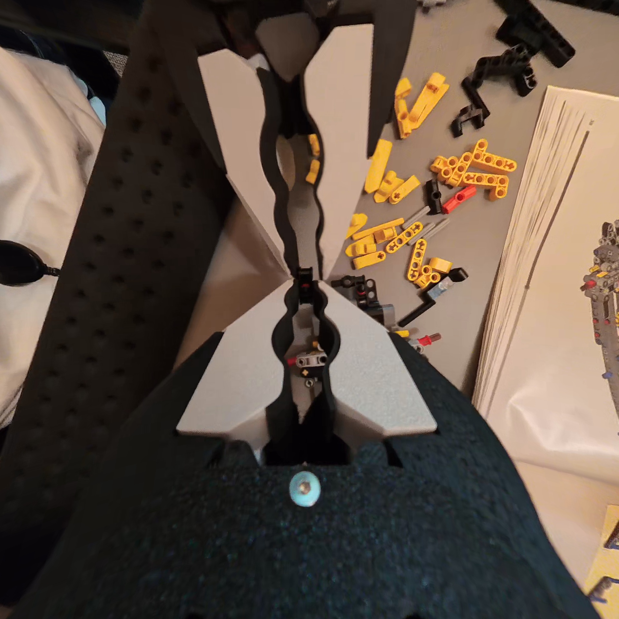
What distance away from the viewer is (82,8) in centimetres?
21.5

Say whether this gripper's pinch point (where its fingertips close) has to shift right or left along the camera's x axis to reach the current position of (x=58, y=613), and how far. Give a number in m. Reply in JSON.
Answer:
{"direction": "left", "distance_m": 0.035}

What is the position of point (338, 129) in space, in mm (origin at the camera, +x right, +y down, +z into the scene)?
(12, -73, 105)

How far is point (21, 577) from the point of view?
20.6 centimetres

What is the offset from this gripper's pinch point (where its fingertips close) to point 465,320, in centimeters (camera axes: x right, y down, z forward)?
(12.1, 2.4, 4.7)

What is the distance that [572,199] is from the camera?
189 mm

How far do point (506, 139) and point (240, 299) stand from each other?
23.1 centimetres

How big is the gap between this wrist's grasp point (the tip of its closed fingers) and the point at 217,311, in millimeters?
93

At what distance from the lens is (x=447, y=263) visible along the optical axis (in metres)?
0.190

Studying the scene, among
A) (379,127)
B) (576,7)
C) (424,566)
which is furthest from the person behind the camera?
(576,7)

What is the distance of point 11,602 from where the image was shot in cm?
20.8

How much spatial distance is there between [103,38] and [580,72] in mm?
371

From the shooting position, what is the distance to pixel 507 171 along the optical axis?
0.185m

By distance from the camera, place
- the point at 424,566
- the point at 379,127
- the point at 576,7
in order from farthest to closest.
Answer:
the point at 576,7
the point at 379,127
the point at 424,566

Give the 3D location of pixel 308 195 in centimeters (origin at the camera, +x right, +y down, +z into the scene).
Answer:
(-0.1, -8.8, 19.9)

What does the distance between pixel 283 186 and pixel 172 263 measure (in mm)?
108

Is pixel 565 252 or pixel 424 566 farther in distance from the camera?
pixel 565 252

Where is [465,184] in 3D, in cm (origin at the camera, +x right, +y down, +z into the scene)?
(11.4, -9.1, 19.0)

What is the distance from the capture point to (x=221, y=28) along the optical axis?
95 mm

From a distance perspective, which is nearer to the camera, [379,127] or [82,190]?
[379,127]

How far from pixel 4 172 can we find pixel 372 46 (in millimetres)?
262

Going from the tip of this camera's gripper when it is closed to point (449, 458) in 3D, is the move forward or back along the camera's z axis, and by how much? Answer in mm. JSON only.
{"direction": "back", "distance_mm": 94}

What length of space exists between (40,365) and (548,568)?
0.938 feet

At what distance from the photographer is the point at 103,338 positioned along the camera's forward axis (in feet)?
0.629

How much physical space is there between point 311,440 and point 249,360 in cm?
15.5

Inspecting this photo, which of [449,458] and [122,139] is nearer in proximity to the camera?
[449,458]

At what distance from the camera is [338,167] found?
113 millimetres
